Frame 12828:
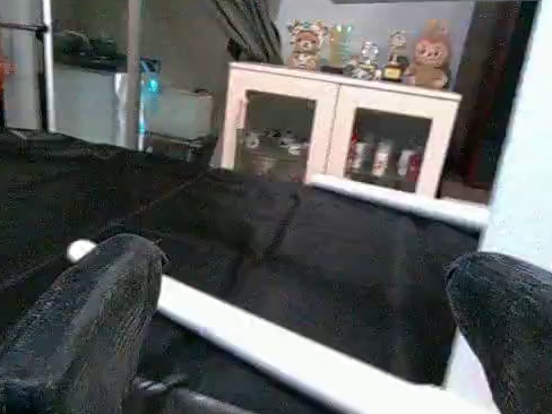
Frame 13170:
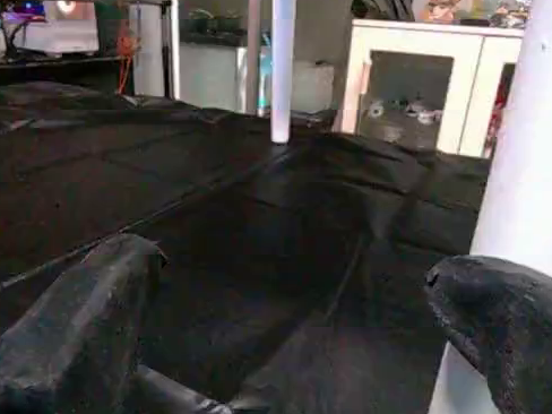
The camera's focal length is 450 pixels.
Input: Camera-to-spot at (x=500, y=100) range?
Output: The spot at (x=500, y=100) sits 120.2 centimetres from the camera.
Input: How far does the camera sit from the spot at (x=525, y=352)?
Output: The camera is separated from the spot at (x=525, y=352) by 7.2 centimetres.
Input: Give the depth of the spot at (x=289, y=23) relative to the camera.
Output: The depth at the spot at (x=289, y=23) is 54.7 centimetres.
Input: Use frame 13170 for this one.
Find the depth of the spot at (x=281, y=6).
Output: The picture puts the spot at (x=281, y=6) at a depth of 53.4 centimetres.
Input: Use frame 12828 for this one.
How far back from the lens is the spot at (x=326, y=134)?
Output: The distance from the camera to the spot at (x=326, y=134) comes out to 141.0 centimetres.
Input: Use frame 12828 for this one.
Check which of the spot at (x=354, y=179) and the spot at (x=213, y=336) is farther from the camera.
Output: Comparing how far the spot at (x=354, y=179) and the spot at (x=213, y=336) are from the camera, the farther is the spot at (x=354, y=179).
